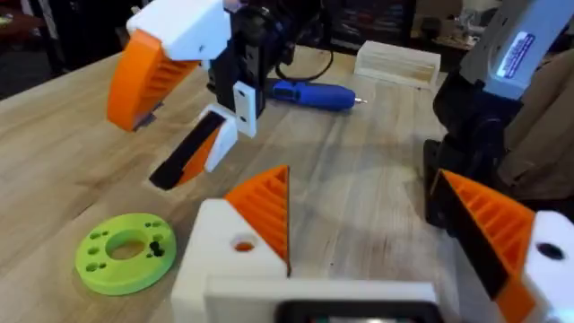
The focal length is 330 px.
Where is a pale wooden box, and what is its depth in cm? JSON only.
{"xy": [400, 62], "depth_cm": 75.7}
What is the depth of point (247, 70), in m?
0.277
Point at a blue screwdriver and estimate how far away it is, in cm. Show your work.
Position in the image: (313, 92)
Edge pixels: (313, 107), (315, 83)
Apparent size = sqrt((315 - 313)**2 + (107 - 83)**2) = 24 px
Actual size ~ 4.2 cm
Distance from the camera = focal length * actual size / apparent size = 330 * 4.2 / 24 = 57.8 cm
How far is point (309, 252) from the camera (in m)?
0.352
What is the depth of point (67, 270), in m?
0.311
